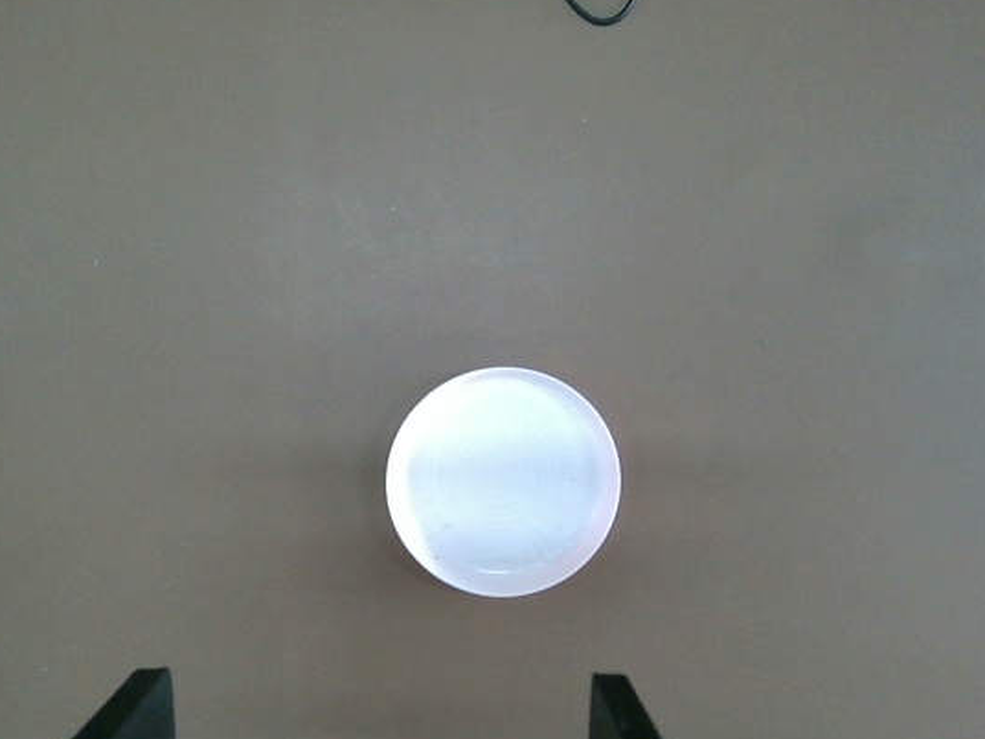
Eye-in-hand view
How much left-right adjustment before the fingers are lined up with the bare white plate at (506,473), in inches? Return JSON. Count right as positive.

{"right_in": 2.9}

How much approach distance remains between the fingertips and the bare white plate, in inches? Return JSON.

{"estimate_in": 16.2}

